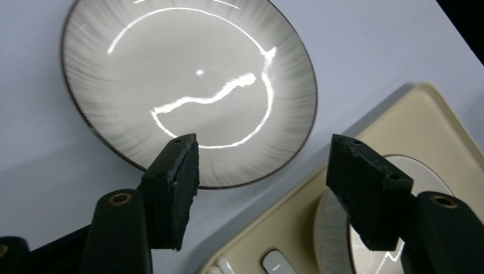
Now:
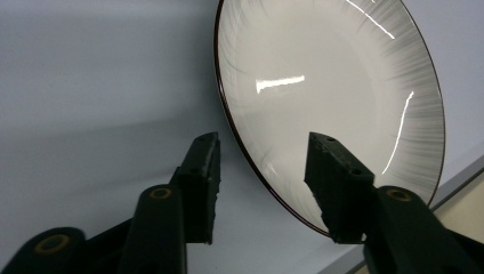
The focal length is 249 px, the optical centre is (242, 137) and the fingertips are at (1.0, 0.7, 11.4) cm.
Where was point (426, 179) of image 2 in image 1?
[304, 126]
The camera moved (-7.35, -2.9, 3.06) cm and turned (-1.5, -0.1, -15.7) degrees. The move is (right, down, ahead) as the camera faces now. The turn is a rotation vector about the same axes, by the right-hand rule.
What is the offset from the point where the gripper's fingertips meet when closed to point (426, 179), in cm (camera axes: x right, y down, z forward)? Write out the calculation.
Same point in image 1: (304, 126)
Lens distortion: small
With the camera's turn undone = (304, 126) rotated by (1.5, 0.1, 15.7) degrees = (306, 137)
Parallax in x = 306 - 426 = -120 px
Pixels from centre = 306 - 242 = 64 px
Depth = (focal length · move right - pixels from centre · move ahead) / parallax = (249 · (-7.35) - 64 · 3.06) / (-120) = (-1830.15 - 195.84) / (-120) = -2025.99 / (-120) = 16.9 cm
Right of the camera ≈ 12.7 cm
Down from the camera ≈ 2.9 cm
Offset = (right, down, depth) - fingertips = (12.7, 2.9, 16.9) - (1.0, 0.7, 11.4) = (11.7, 2.2, 5.5) cm
Between the fingers? no
